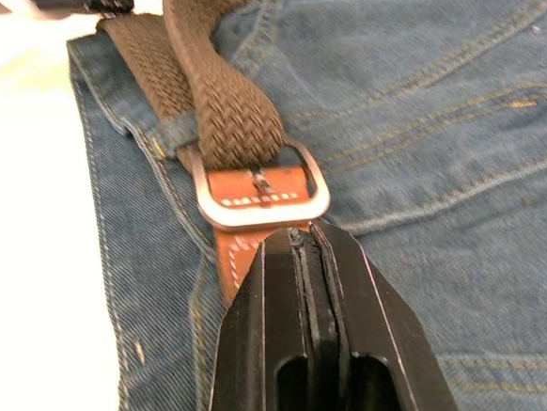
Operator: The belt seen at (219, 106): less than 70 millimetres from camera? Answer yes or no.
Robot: No.
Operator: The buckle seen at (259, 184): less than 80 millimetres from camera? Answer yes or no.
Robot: No.
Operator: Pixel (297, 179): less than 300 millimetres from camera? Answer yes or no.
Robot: Yes.
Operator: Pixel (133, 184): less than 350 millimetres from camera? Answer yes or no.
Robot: Yes.
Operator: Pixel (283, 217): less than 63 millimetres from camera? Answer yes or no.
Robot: No.
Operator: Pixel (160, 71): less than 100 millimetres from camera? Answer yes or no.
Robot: No.
